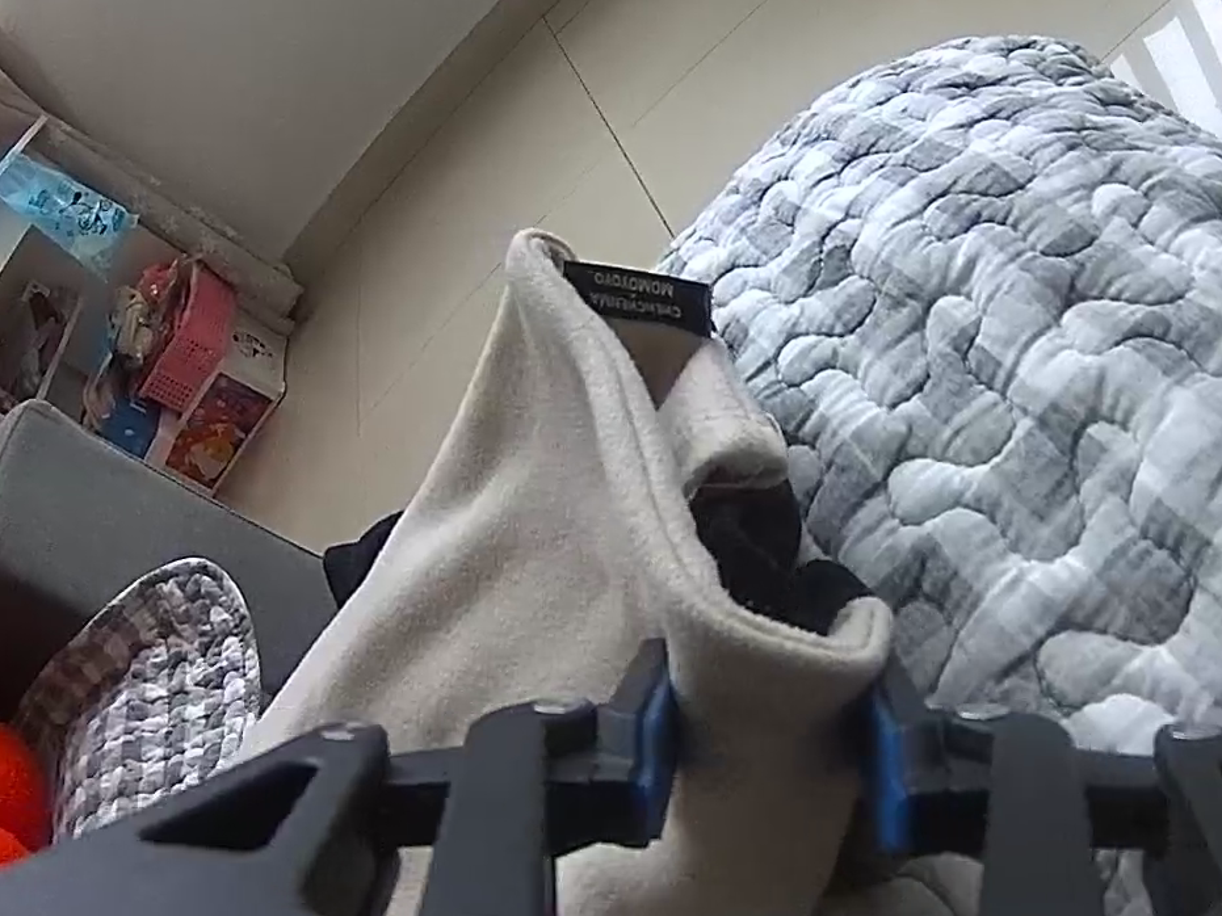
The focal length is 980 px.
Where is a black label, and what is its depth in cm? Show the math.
Pixel: (639, 295)
Opposite edges: (570, 283), (711, 311)
Span in pixels = √((711 - 570)² + (311 - 283)²) = 144 px
Actual span ≈ 2.7 cm
Depth = focal length × actual span / span in pixels = 980 × 2.7 / 144 = 18.4 cm
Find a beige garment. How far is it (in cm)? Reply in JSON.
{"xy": [545, 545], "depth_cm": 18.5}
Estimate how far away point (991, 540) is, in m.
0.169
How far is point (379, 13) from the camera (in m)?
1.722
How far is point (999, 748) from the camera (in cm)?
9.0
